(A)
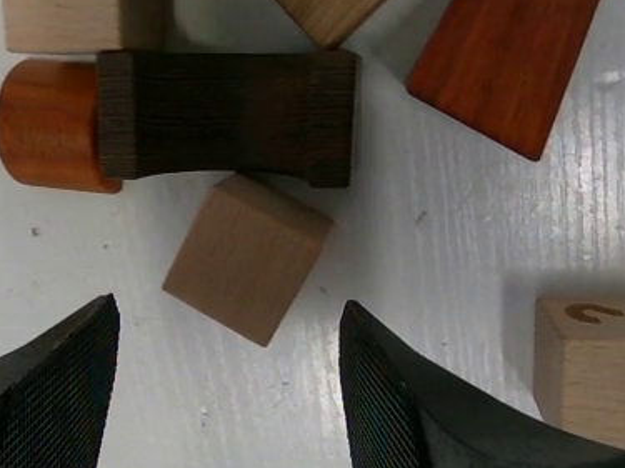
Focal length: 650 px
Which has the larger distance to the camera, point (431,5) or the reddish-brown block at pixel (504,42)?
Point (431,5).
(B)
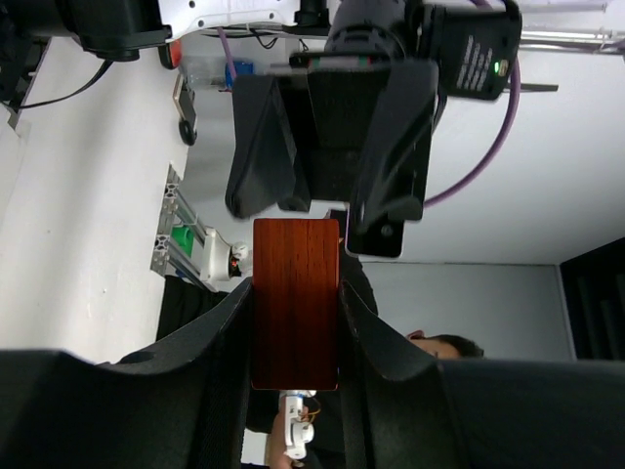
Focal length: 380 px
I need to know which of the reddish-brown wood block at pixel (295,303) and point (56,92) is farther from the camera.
Point (56,92).
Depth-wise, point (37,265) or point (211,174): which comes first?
Point (37,265).
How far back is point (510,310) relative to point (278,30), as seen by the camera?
~194.4 cm.
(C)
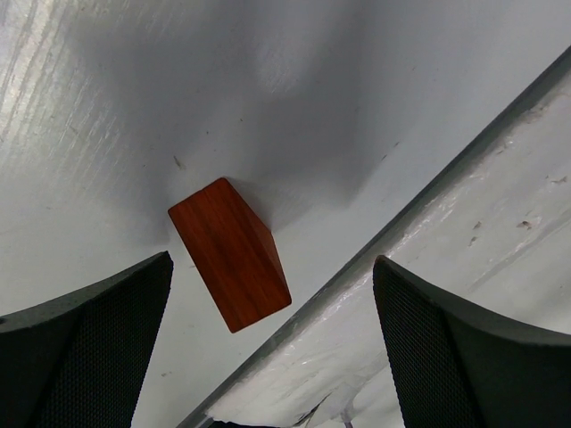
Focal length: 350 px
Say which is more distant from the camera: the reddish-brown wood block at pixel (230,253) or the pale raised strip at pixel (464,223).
The pale raised strip.
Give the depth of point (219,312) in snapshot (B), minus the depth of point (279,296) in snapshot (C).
-3.5 cm.
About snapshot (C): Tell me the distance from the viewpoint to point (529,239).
~21.9 cm.
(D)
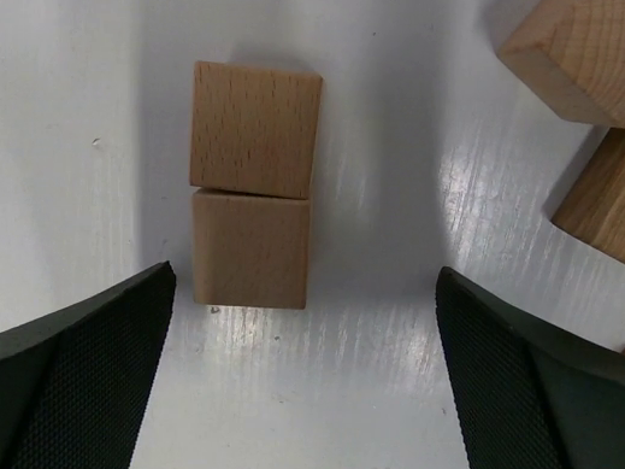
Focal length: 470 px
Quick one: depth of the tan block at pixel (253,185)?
~11.3 cm.
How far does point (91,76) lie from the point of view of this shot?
~13.6 cm.
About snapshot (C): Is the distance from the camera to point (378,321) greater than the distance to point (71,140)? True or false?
True.
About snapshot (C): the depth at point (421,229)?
~18.7 cm.
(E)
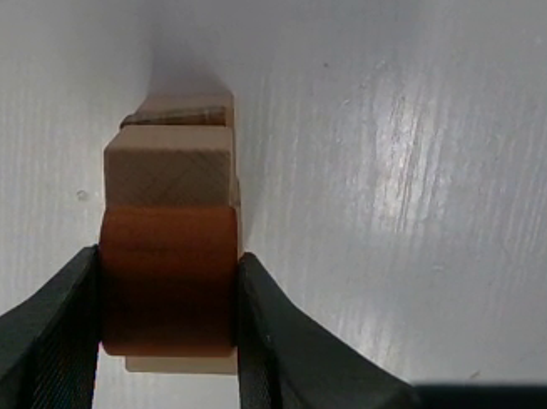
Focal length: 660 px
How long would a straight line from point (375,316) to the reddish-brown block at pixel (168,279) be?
~12.6 cm.
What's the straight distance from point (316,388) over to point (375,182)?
~16.3 cm.
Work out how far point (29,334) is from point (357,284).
~16.8 cm.
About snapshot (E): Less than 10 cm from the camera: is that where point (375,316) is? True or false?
False.
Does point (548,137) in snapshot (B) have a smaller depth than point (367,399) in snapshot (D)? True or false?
False.
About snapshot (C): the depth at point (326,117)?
~13.5 cm.
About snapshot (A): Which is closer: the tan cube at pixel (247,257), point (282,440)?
The tan cube at pixel (247,257).
